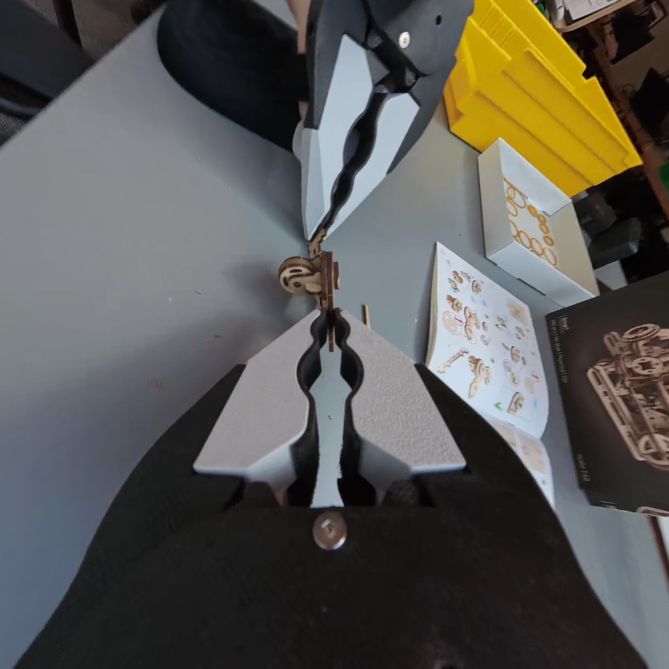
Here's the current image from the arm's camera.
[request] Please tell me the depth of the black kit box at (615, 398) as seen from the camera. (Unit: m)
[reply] 0.256 meters from the camera.
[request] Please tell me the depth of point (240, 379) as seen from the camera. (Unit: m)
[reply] 0.090 meters from the camera.
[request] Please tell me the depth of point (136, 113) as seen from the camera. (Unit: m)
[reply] 0.174 meters from the camera.
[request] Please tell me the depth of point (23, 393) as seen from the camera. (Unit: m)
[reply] 0.114 meters from the camera.
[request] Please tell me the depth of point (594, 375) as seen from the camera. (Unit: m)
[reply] 0.275 meters from the camera.
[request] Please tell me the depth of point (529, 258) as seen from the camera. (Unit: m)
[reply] 0.308 meters from the camera.
